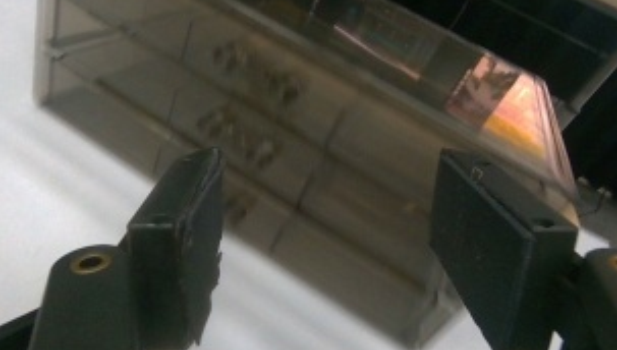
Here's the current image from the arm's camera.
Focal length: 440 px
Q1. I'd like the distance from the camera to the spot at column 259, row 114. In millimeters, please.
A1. 181

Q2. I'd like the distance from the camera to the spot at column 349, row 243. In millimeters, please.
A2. 192

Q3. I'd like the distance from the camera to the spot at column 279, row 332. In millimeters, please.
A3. 188

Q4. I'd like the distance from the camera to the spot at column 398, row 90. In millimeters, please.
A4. 161

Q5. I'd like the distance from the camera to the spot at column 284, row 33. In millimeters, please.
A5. 162

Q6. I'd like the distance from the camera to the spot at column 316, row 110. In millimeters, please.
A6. 172

